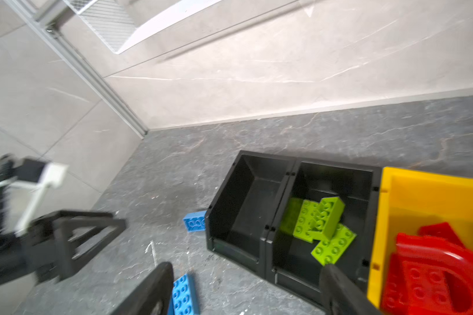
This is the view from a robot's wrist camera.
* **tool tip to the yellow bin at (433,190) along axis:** 0.13 m
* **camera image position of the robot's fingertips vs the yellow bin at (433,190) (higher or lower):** Lower
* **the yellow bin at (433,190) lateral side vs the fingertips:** Right
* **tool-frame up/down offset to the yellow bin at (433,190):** Down by 0.05 m
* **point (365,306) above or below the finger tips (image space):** Below
